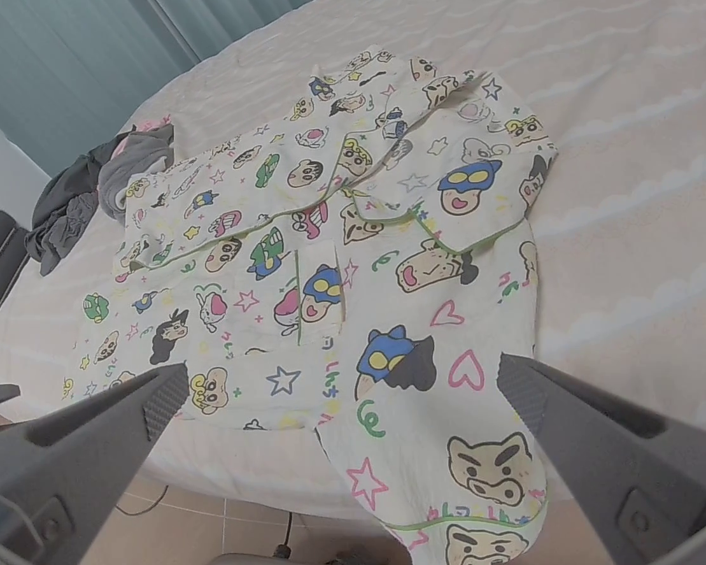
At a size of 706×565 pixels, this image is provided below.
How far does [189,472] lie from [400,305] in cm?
23.9

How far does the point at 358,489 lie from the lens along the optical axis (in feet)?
0.591

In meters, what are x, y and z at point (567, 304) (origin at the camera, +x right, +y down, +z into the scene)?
(0.134, 0.019, 0.191)

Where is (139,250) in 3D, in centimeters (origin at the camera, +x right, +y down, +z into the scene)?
(-28.8, -3.1, 39.7)

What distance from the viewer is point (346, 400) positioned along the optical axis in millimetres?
222

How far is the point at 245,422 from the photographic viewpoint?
24.5 cm

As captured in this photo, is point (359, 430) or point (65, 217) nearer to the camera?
point (359, 430)

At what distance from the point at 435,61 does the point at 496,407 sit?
416 millimetres

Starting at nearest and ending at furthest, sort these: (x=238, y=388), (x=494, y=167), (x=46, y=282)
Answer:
(x=494, y=167), (x=238, y=388), (x=46, y=282)

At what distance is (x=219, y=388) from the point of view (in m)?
0.268

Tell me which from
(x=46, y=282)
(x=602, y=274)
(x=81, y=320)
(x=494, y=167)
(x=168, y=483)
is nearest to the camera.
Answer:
(x=602, y=274)

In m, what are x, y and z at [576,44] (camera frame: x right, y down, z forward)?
(0.275, -0.262, 0.280)

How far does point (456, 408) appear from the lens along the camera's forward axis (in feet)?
0.591

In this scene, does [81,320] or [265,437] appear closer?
[265,437]

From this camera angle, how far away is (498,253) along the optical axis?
0.213 metres

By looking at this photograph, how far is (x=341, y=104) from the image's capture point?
40.1cm

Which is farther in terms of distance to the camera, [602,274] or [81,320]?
[81,320]

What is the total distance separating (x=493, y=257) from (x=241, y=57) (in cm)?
108.3

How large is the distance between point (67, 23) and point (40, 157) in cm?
110.1

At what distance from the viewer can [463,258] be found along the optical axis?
0.221 m

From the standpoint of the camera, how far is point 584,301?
0.187 metres

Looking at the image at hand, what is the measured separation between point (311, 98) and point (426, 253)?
1.133ft

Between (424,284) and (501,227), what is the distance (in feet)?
0.215
